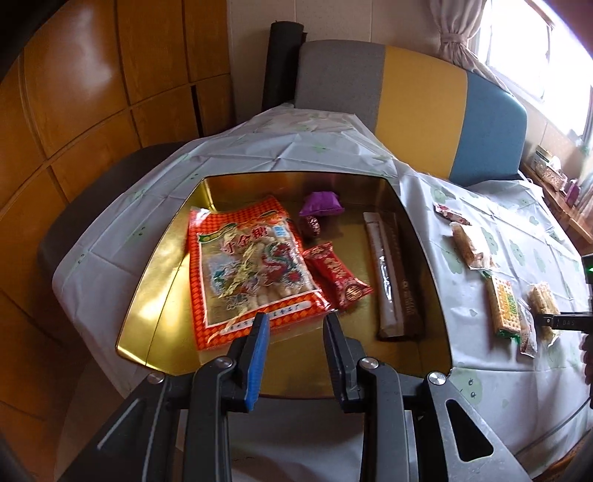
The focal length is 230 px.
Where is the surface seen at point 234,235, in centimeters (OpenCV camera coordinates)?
(-7.6, -3.0, 28.4)

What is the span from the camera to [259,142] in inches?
19.30

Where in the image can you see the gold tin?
[418,237]

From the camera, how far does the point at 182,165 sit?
0.456 metres

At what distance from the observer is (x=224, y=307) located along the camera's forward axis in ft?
0.720

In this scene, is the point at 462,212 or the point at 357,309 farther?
the point at 462,212

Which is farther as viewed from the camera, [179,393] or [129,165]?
[129,165]

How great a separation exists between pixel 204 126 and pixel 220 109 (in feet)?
0.578

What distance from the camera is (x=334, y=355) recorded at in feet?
0.280

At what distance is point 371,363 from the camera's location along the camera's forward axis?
0.247 ft

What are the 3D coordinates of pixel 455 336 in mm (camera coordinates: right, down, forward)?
(175, 84, 194)

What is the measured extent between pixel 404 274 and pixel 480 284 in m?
0.143

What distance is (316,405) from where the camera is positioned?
166mm

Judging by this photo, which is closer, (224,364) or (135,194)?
(224,364)

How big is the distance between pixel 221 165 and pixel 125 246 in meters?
0.256

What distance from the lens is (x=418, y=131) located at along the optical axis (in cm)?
74.1

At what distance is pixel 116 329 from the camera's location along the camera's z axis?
0.206 metres

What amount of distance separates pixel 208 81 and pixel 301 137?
0.882 m
